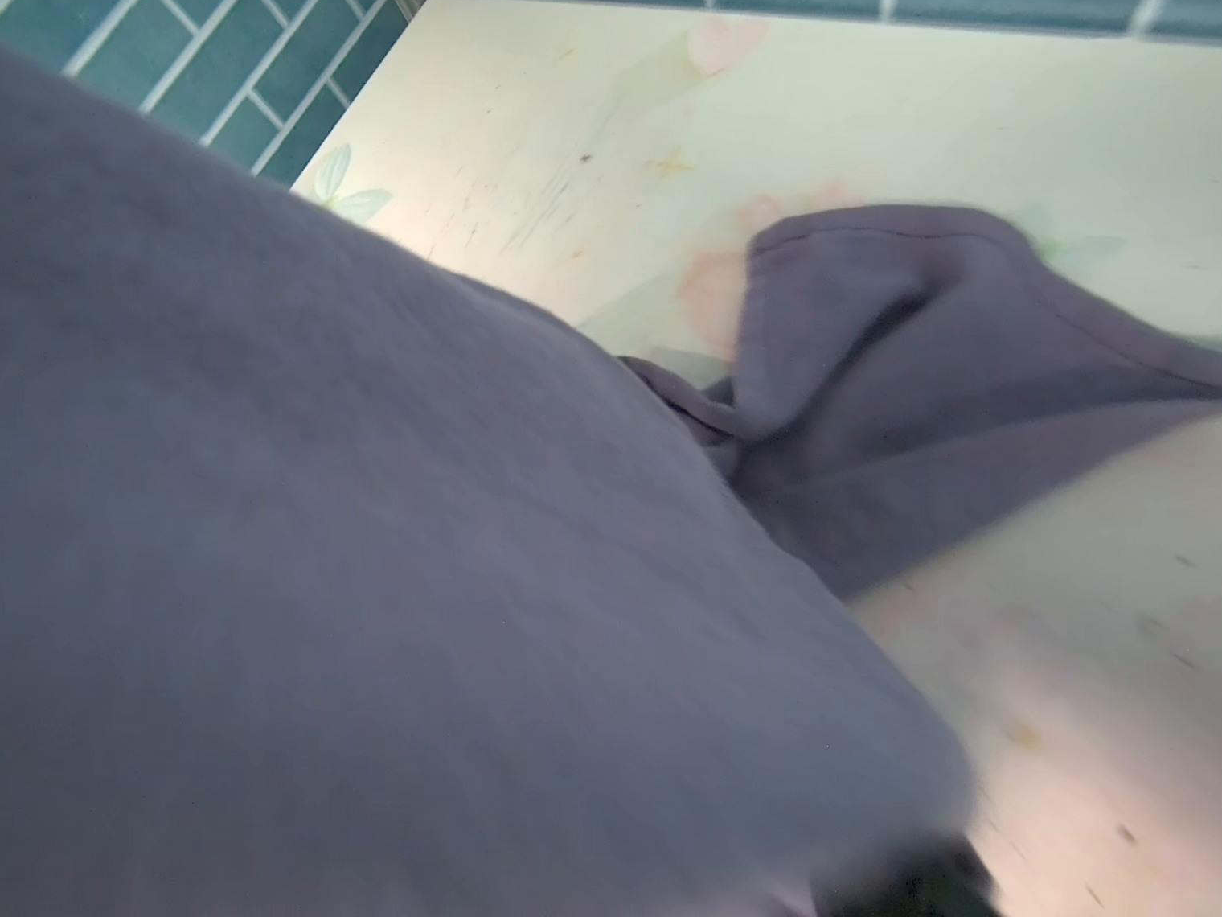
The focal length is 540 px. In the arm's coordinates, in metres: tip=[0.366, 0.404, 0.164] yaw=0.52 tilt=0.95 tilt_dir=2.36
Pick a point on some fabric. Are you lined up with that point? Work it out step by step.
Fabric: pixel (934, 382)
Spot straight below the gripper: (708, 737)
Offset right in the picture ≈ 0.107 m
Offset up in the picture ≈ 0.122 m
Picture right, in the arm's axes = (cos(yaw), sin(yaw)) = (cos(0.52), sin(0.52)) = (0.868, 0.497)
Picture up, in the arm's axes = (-sin(yaw), cos(yaw)) = (-0.497, 0.868)
Move = offset right × picture right + offset up × picture up = 0.107 × (0.868, 0.497) + 0.122 × (-0.497, 0.868) = (0.032, 0.159) m
New position = tip + move = (0.366, 0.404) + (0.032, 0.159) = (0.398, 0.563) m
Distance to move = √(0.032² + 0.159²) = 0.162 m
Lined up (within 0.02 m)? 0.162 ≥ 0.02, so no
